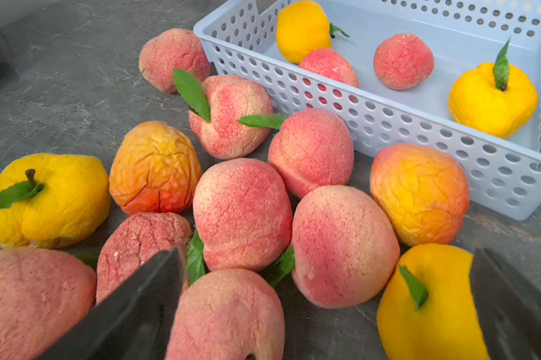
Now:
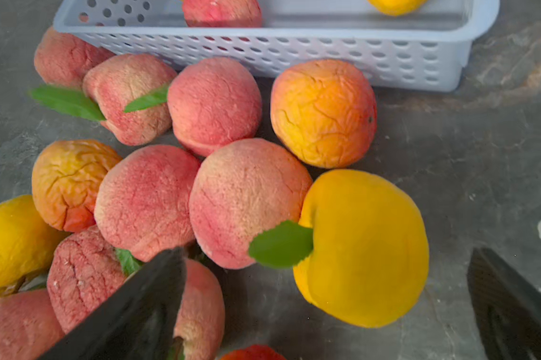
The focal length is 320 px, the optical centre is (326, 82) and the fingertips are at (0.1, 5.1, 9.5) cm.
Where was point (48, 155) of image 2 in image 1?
[150, 129]
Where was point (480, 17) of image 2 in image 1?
out of view
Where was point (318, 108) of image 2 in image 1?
[436, 183]
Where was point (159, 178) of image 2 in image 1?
[268, 189]
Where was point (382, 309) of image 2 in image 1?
out of view
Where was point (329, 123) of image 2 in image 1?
[443, 199]
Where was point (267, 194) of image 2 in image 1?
[378, 240]
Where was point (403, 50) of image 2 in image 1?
[509, 165]
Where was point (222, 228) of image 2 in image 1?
[337, 254]
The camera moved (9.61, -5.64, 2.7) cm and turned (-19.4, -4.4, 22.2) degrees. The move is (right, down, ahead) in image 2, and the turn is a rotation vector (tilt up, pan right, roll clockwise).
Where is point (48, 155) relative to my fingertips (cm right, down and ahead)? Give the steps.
Match in image 1: (150, 129)
Lens distortion: small
With the camera's turn undone = (150, 129) rotated by (19.4, 4.4, -22.2) degrees = (193, 78)
Shift in x = 193 - 48 = 145 px
Pixels from centre = 193 - 326 = -133 px
Depth = (focal length * move right - pixels from centre * move ahead) / shift = (320 * 9.61 - (-133) * 2.7) / 145 = (3075.2 - (-359.1)) / 145 = 3434.3 / 145 = 23.7 cm
Right of the camera: about -20.6 cm
Down from the camera: about 5.1 cm
Offset = (right, down, depth) - fingertips = (-20.6, 5.1, 23.7) - (0.1, 5.1, 9.5) = (-20.7, 0.0, 14.2) cm
Would the fingertips close on that exact spot? no
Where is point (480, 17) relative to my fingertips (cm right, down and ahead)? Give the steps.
Match in image 1: out of view, so can't triangulate
Depth by eye: about 14.8 cm
Right of the camera: about 7.2 cm
Down from the camera: about -2.8 cm
Offset = (right, down, depth) - fingertips = (7.2, -2.8, 14.8) - (0.1, 5.1, 9.5) = (7.1, -7.9, 5.3) cm
Would the fingertips close on that exact spot? no
